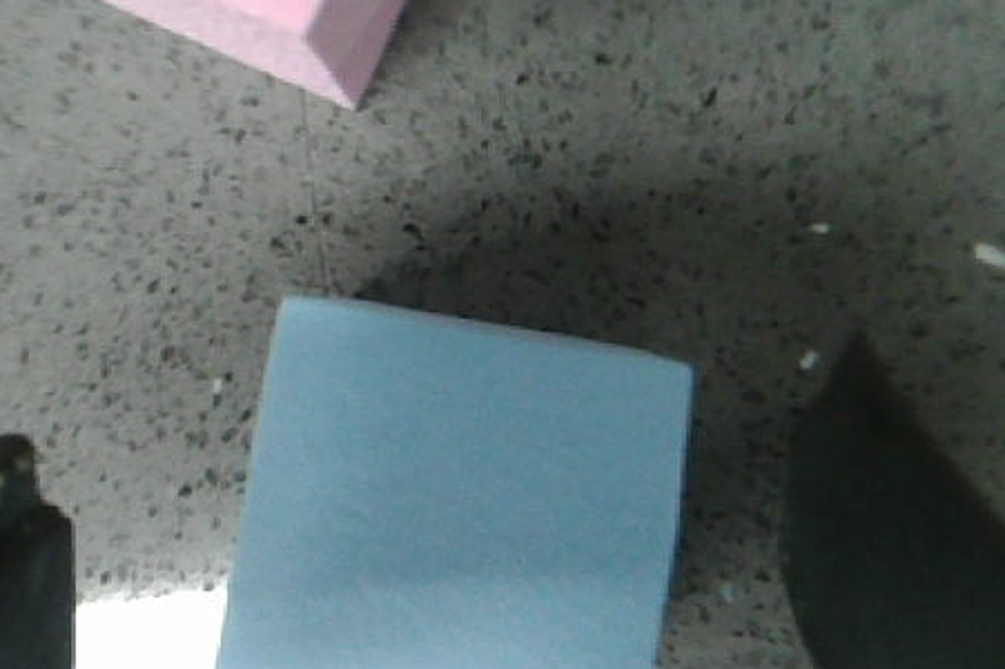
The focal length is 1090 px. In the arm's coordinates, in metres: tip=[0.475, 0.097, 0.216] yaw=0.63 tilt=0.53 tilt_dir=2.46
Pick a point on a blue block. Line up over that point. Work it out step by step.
Blue block: at (455, 549)
Spot straight below the gripper: (460, 477)
Offset right in the picture ~ -0.001 m
Offset up in the picture ~ -0.009 m
Picture right, in the arm's axes = (cos(yaw), sin(yaw)) = (cos(0.63), sin(0.63)) = (0.808, 0.589)
Picture up, in the arm's axes = (-sin(yaw), cos(yaw)) = (-0.589, 0.808)
Move = offset right * picture right + offset up * picture up = -0.001 * (0.808, 0.589) + (-0.009) * (-0.589, 0.808) = (0.004, -0.008) m
New position = tip + move = (0.475, 0.097) + (0.004, -0.008) = (0.479, 0.089) m
Distance to move = sqrt(0.004**2 + (-0.008)**2) = 0.009 m
Already lined up (within 0.02 m)? 0.009 < 0.02, so yes
